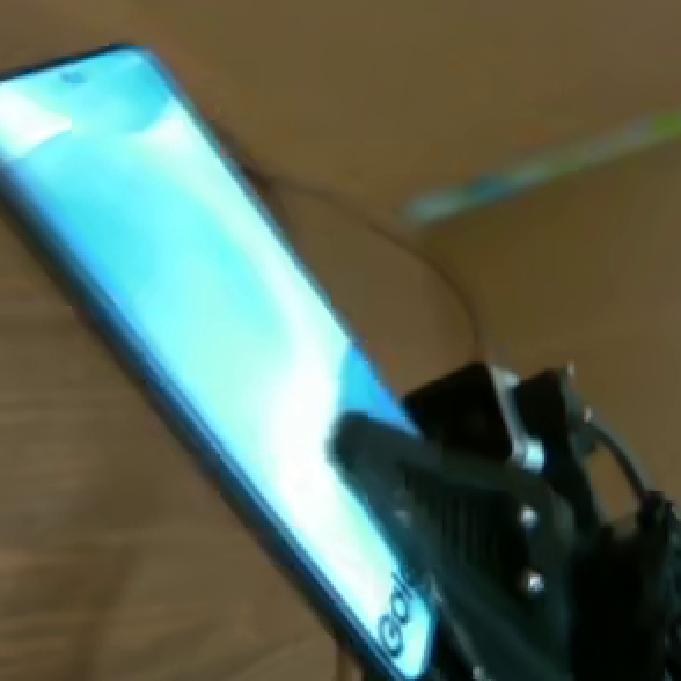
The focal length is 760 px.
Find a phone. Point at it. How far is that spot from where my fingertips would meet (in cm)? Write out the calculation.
Where the fingertips would meet: at (288, 546), depth: about 9.5 cm
Phone: at (91, 142), depth: about 16.2 cm
Forward = object depth - fingertip depth = 16.2 - 9.5 = 6.7 cm
Right of the fingertips: about -4.3 cm
Down from the fingertips: about -6.3 cm
Distance = sqrt(forward^2 + right^2 + down^2) = sqrt(6.7^2 + (-4.3)^2 + (-6.3)^2) = 10.2 cm
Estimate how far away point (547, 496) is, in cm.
21.1
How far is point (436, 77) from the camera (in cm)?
72.4
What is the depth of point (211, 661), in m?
0.408
